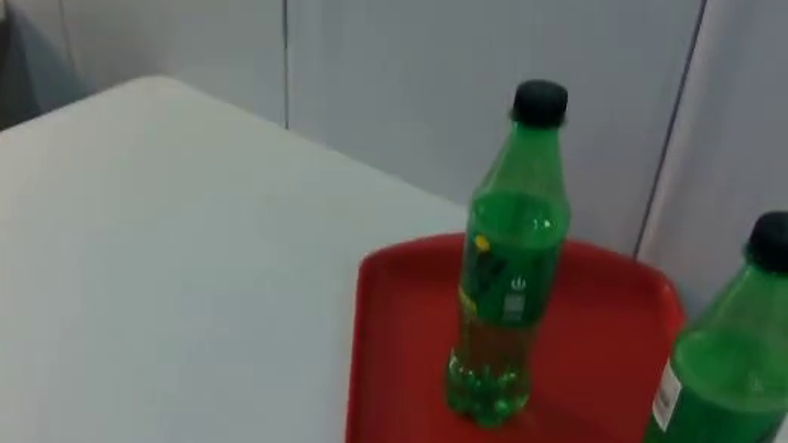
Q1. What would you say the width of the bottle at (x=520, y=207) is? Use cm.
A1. roughly 5.5 centimeters

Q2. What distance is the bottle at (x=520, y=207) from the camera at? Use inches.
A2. roughly 21.5 inches

